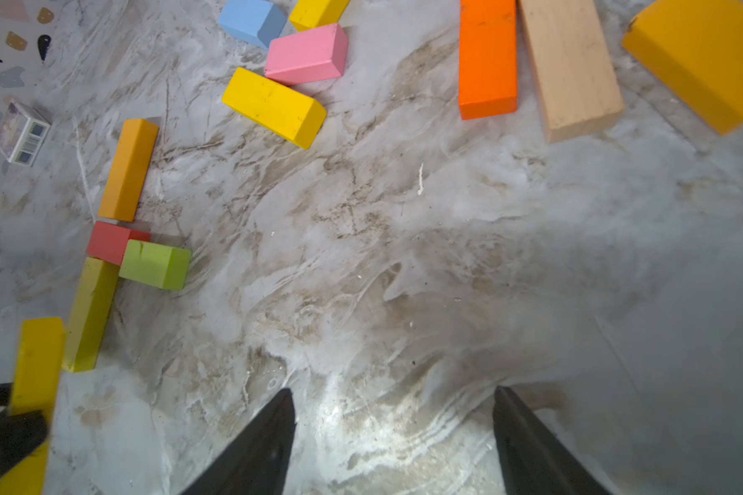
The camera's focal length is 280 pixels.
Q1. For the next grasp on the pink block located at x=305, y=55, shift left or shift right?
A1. left

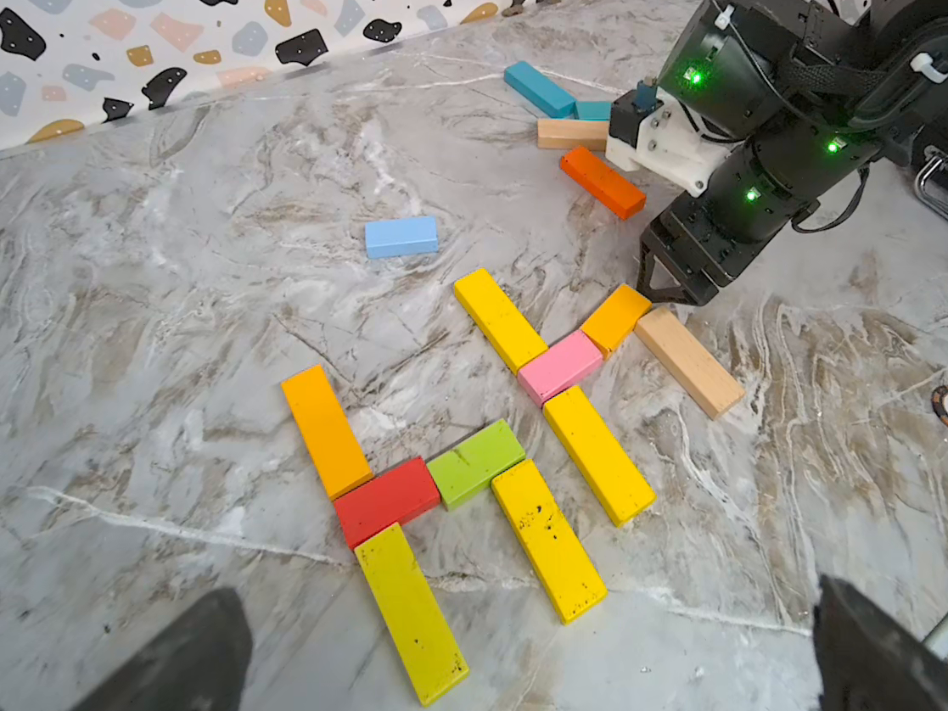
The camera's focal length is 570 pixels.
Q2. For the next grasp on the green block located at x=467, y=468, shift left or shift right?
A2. left

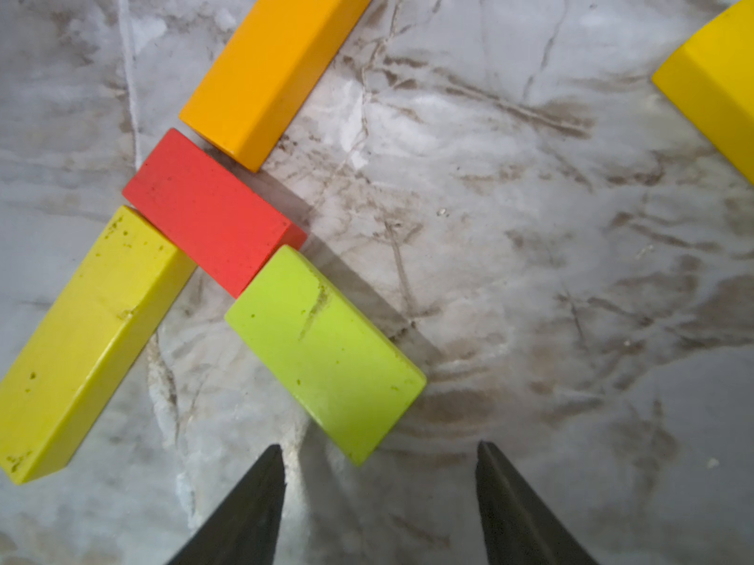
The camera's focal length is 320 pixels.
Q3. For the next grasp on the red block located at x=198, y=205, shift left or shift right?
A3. left

